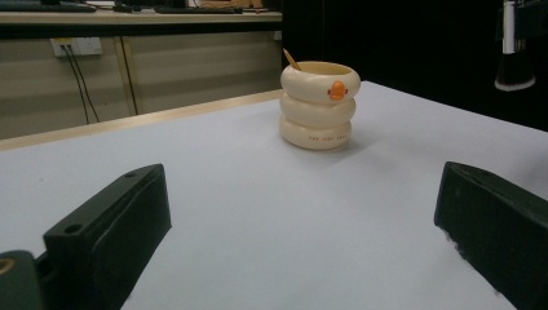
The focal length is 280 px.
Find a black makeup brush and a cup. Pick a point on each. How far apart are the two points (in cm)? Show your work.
Black makeup brush: at (515, 76), depth ≈ 22.3 cm
Cup: at (321, 87), depth ≈ 32.8 cm
Difference in the image plane ≈ 13.9 cm
Depth difference = 32.8 − 22.3 = 10.5 cm
Straight-line distance = √(difference in the image plane² + depth difference²) = √(13.9² + 10.5²) = 17.4 cm
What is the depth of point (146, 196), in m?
0.078
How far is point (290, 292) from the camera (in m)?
0.194
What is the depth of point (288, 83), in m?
0.348
